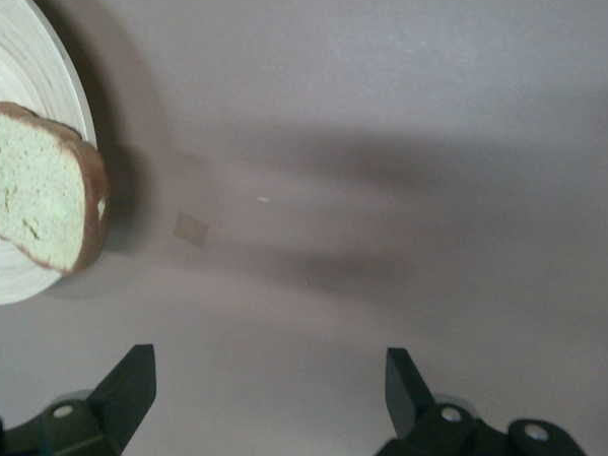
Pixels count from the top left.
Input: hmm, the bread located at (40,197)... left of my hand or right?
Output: Left
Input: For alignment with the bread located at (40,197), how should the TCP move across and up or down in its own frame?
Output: Left: 18.2 cm, then up: 5.7 cm
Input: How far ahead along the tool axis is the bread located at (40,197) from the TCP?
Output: About 13.6 cm
